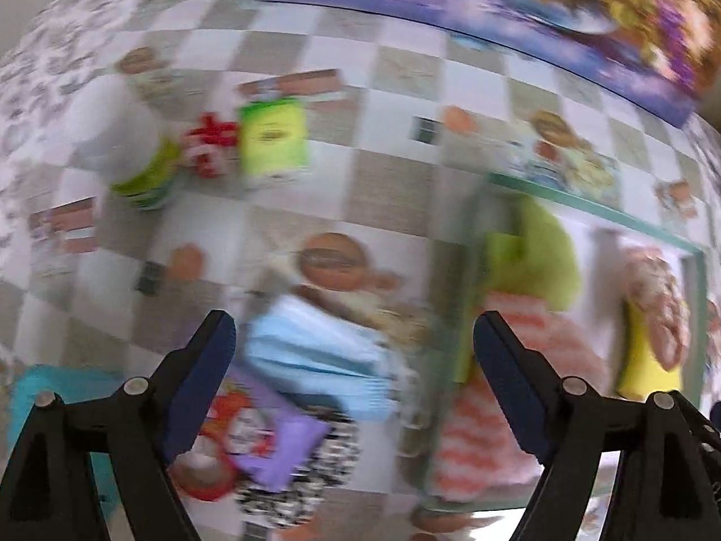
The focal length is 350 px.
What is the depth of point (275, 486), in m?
0.15
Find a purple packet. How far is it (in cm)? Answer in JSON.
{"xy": [285, 445], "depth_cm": 15.5}
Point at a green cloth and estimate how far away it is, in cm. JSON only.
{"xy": [541, 257], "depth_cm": 19.5}
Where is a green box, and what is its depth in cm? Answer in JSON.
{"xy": [275, 137], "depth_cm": 24.1}
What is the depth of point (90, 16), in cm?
32.8
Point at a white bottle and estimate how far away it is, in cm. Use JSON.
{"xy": [126, 137], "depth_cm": 16.7}
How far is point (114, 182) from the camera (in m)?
0.19
